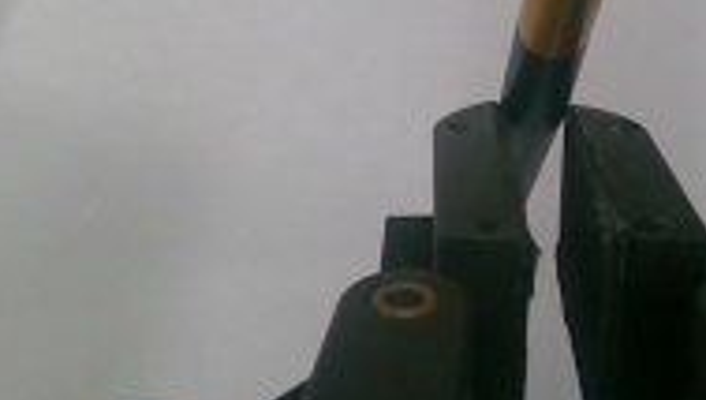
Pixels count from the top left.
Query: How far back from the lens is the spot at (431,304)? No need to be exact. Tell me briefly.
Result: Roughly 0.07 m from the viewpoint.
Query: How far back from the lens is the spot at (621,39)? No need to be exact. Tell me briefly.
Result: Roughly 0.22 m from the viewpoint.
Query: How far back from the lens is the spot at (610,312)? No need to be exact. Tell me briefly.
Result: Roughly 0.08 m from the viewpoint.
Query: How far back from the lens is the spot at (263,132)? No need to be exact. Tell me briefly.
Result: Roughly 0.21 m from the viewpoint.
